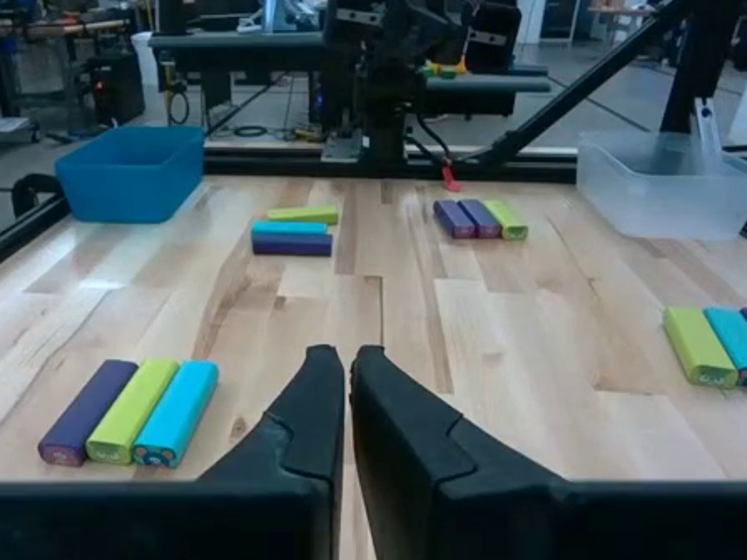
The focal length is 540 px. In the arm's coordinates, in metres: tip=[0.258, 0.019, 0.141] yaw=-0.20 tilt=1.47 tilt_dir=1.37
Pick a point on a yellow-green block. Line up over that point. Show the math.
Yellow-green block: at (111, 443)
Going straight down, the gripper lands: below the picture
Error right in the picture ≈ -0.111 m
Error up in the picture ≈ 0.129 m
Picture right, in the arm's axes = (cos(yaw), sin(yaw)) = (cos(-0.20), sin(-0.20)) = (0.980, -0.199)
Picture up, in the arm's axes = (-sin(yaw), cos(yaw)) = (0.199, 0.980)
Move = error right * picture right + error up * picture up = -0.111 * (0.980, -0.199) + 0.129 * (0.199, 0.980) = (-0.083, 0.149) m
New position = tip + move = (0.258, 0.019) + (-0.083, 0.149) = (0.175, 0.168) m
Distance to move = sqrt((-0.083)^2 + 0.149^2) = 0.171 m
Lined up already (within 0.02 m)? 0.171 >= 0.02, so no
